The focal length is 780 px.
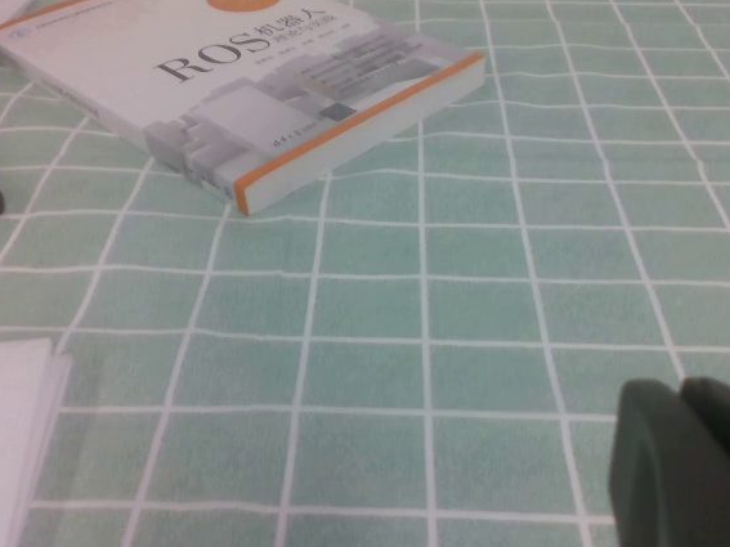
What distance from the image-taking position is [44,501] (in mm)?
244

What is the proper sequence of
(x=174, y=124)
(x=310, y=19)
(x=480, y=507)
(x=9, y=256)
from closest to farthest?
(x=480, y=507), (x=9, y=256), (x=174, y=124), (x=310, y=19)

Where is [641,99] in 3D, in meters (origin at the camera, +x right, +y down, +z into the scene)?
(0.159, -0.100, 0.452)

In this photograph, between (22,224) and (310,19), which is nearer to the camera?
(22,224)

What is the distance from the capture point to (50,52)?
1.518 ft

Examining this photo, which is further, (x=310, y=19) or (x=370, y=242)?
(x=310, y=19)

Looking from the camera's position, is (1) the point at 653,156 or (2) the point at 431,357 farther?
(1) the point at 653,156

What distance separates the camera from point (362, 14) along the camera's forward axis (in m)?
0.500

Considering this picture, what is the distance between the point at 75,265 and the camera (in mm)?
339

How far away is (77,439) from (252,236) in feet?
0.411

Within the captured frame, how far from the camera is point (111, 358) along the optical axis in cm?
29.5

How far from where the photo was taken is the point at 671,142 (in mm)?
415

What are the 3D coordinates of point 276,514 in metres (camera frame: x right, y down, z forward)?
(-0.027, 0.075, 0.240)

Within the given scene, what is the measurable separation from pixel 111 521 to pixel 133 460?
23 mm

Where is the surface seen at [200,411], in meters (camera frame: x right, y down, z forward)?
(-0.058, 0.049, 0.274)

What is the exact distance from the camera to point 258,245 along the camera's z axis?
349mm

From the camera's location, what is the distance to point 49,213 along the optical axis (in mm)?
367

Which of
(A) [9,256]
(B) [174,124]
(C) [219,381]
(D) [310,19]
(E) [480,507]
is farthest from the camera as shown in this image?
(D) [310,19]

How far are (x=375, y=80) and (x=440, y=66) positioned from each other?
0.039 m

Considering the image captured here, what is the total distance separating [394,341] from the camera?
0.302m

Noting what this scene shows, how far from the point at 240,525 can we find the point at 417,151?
0.761ft

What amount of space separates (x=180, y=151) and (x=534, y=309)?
0.187m

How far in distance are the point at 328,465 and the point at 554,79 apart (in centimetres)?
30.6
